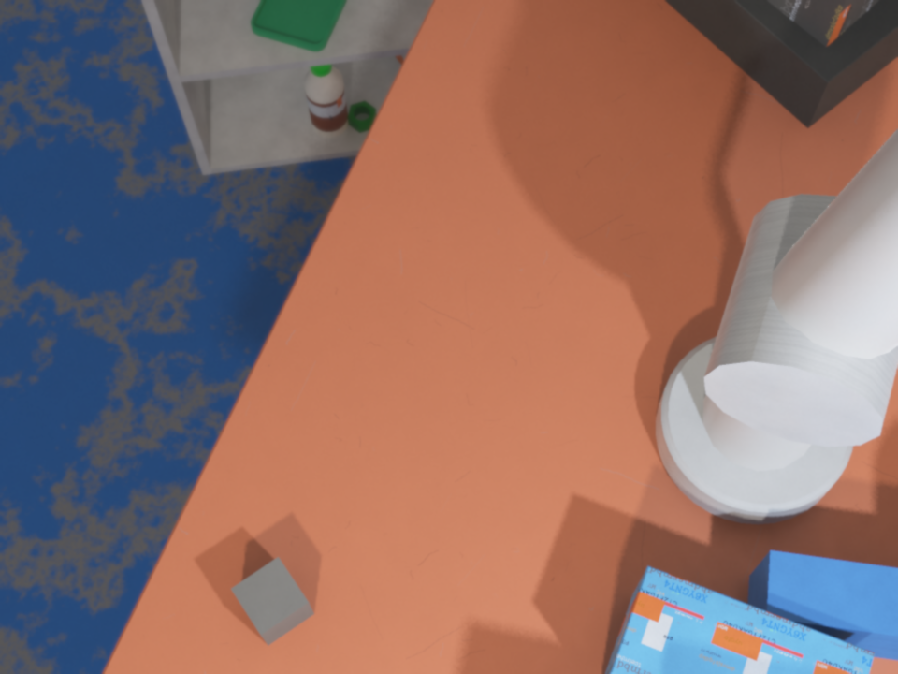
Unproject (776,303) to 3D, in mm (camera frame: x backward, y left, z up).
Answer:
(-671, -164, 17)

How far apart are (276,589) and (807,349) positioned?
348 millimetres

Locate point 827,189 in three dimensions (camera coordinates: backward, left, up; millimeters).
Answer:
(-949, -267, 104)

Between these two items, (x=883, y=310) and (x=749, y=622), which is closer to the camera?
(x=883, y=310)

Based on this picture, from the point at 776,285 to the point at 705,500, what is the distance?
0.692 ft

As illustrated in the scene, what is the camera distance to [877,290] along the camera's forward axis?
0.59 metres

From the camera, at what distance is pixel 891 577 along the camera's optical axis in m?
0.78

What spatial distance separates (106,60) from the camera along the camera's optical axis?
205.8cm

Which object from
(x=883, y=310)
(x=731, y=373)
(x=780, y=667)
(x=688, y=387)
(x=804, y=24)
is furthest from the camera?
(x=804, y=24)

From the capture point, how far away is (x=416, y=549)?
2.786ft

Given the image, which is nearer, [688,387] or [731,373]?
[731,373]

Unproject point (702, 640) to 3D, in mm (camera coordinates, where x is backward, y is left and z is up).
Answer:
(-749, -141, -169)

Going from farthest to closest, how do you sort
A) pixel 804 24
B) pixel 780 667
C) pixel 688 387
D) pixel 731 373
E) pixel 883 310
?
pixel 804 24 > pixel 688 387 > pixel 780 667 > pixel 731 373 > pixel 883 310

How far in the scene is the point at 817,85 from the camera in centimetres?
92.6

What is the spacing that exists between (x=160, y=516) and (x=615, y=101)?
3.354 feet

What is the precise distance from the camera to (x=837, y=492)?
2.825 feet

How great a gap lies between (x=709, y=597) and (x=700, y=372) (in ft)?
0.52

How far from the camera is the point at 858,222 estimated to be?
580mm

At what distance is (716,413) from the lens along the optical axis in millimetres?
808

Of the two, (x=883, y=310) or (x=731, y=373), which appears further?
(x=731, y=373)

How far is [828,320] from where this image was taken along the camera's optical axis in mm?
635

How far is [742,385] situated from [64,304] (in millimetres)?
1391

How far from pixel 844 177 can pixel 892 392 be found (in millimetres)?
164
